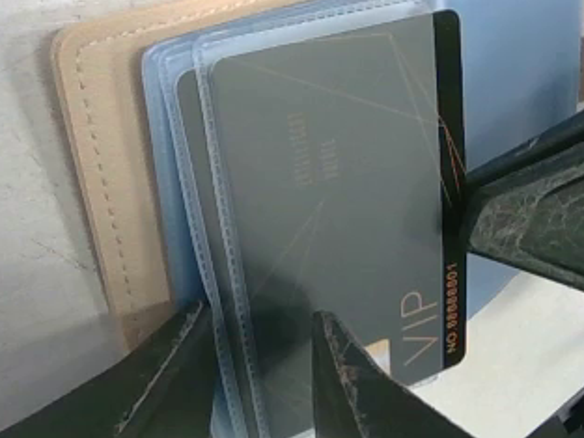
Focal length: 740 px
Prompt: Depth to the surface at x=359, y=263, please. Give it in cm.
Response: 16.3

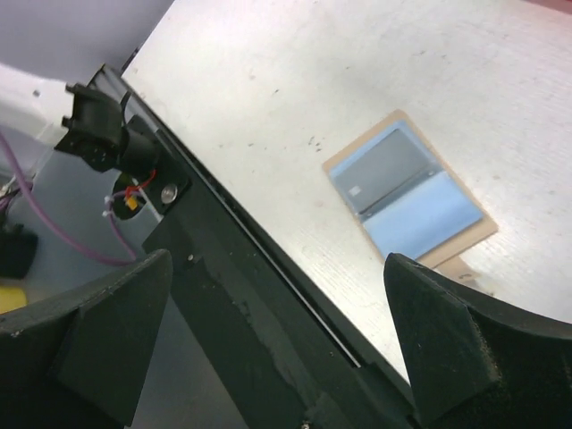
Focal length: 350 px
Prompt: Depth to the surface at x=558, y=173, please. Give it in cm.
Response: 29.6

